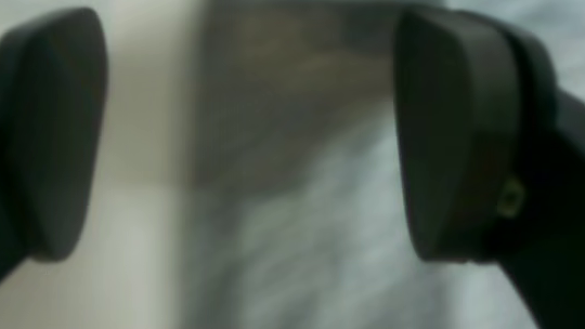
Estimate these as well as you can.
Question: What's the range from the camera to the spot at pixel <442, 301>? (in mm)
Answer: ~134 millimetres

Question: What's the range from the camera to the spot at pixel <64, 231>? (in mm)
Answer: ~92 millimetres

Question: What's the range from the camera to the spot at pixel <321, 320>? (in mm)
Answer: ~129 millimetres

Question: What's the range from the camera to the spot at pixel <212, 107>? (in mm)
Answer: ~120 millimetres

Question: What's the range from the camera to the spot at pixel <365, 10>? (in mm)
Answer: ~125 millimetres

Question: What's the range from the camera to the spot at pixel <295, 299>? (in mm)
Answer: ~128 millimetres

